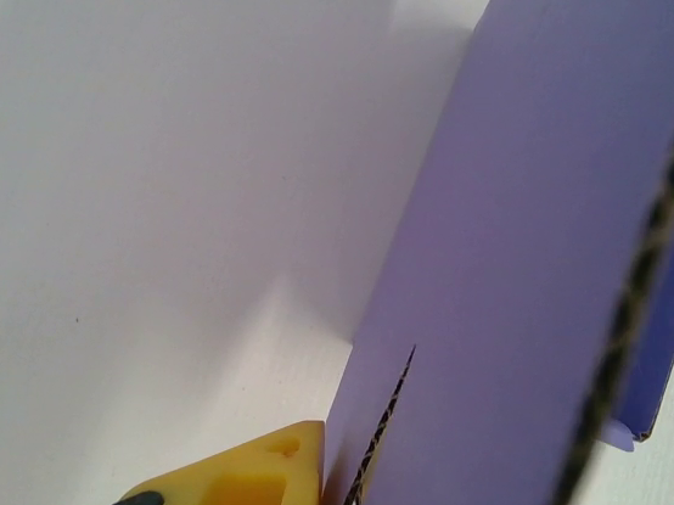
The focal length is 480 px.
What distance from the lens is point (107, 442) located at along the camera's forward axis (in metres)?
0.182

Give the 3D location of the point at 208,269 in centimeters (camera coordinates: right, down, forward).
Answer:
(-5.2, 0.7, 19.4)

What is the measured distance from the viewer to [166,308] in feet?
0.624

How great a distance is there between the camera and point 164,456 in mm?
184

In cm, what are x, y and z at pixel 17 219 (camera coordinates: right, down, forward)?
(-12.6, -1.3, 18.6)

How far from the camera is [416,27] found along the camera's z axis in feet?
0.715

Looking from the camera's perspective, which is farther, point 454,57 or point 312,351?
point 454,57

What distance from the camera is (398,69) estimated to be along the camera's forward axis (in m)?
0.215

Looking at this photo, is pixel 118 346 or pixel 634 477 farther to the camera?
pixel 634 477

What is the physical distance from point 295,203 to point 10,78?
0.125m

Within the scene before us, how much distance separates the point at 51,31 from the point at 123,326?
12.5 cm

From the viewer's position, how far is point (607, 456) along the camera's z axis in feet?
0.686

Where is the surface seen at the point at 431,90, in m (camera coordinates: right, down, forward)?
(0.042, -0.072, 0.216)

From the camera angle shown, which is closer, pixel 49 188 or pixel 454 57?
pixel 49 188

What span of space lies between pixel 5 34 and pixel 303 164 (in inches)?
5.14

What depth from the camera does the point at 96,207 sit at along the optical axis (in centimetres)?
19.1

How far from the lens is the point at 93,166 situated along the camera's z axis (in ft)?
0.631

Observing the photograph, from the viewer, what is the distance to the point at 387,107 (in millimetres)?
212

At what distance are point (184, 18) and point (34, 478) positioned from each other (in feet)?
0.636

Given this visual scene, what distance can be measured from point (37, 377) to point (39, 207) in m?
0.067

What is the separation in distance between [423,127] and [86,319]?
162 mm
